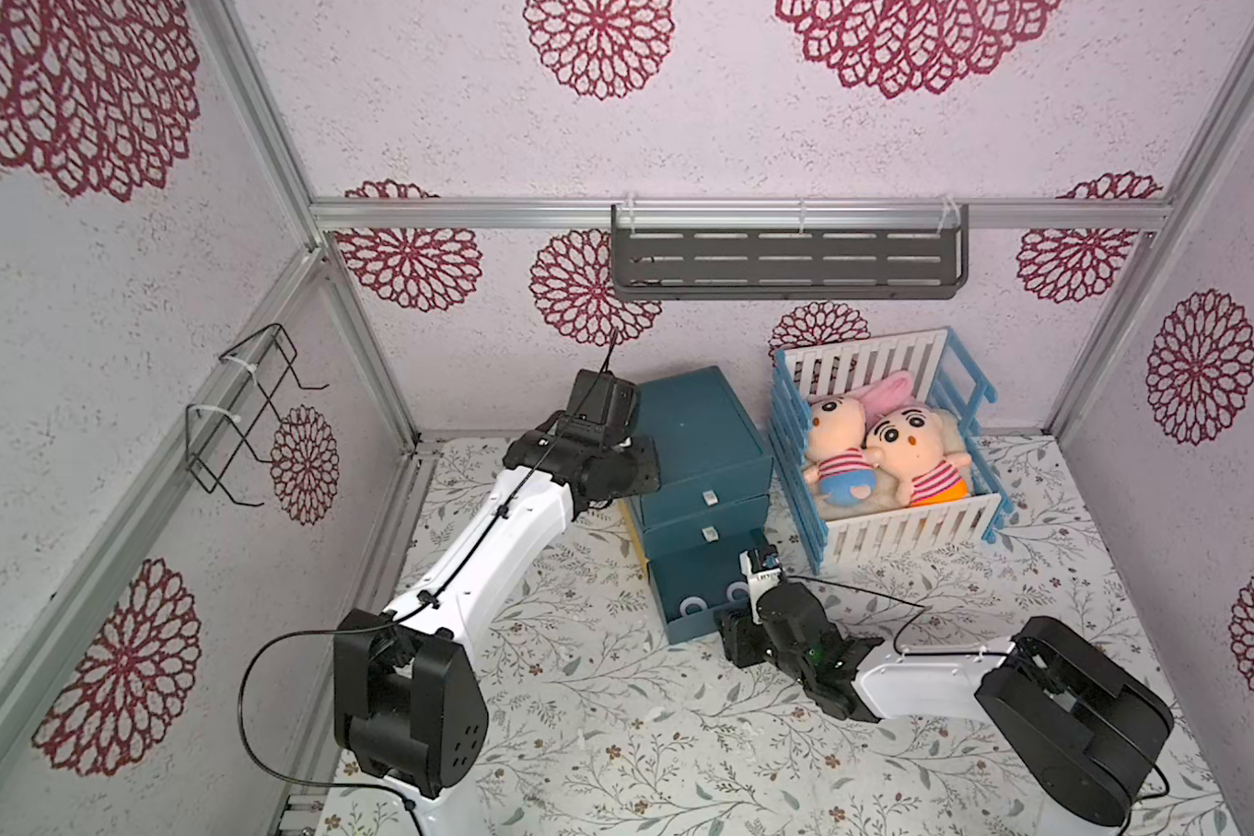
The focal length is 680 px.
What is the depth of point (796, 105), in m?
0.862
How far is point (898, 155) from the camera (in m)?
0.915
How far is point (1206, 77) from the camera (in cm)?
84.8
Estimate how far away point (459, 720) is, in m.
0.491
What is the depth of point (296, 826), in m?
0.843
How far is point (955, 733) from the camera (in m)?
0.896
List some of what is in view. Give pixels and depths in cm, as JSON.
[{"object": "plush doll blue striped shirt", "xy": [849, 480], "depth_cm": 105.6}, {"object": "plush doll orange striped shirt", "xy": [909, 444], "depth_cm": 102.5}]
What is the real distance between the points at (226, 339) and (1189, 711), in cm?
134.2
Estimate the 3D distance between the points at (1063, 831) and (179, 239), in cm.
104.4
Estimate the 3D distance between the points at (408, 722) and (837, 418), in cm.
75.5
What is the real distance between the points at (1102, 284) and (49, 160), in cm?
127.8
